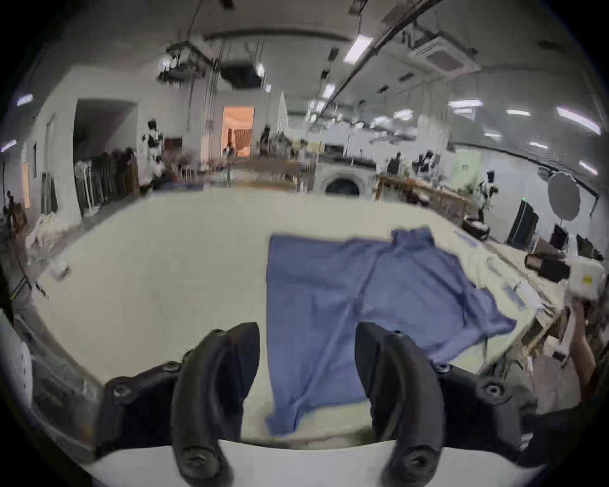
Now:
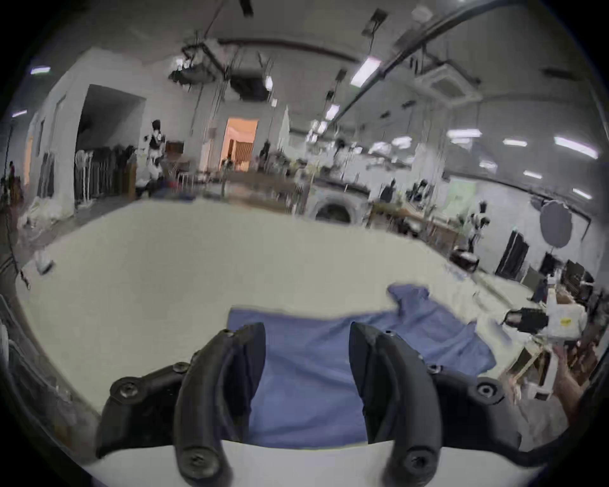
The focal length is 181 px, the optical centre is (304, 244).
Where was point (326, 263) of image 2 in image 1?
[341, 235]
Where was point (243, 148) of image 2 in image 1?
[242, 135]
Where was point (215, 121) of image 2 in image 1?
[210, 113]
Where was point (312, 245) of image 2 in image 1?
[325, 219]
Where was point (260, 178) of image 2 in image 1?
[263, 163]
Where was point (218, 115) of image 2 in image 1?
[213, 107]
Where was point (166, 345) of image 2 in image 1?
[193, 325]
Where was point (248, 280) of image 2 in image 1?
[267, 256]
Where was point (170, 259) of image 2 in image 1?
[187, 245]
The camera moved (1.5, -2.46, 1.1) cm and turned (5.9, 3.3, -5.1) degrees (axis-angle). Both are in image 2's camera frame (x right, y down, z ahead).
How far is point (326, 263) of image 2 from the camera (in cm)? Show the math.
Same point in image 1: (341, 235)
Lens distortion: small
Without the rotation = (341, 235) rotated by (-5.9, -3.3, 5.1) degrees = (330, 256)
Parallax in y = 256 - 263 = -7 px, too small to triangulate
Estimated depth: about 62.4 cm
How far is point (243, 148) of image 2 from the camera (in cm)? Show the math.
Same point in image 1: (242, 135)
Lens distortion: too large to triangulate
Estimated depth: about 555.0 cm
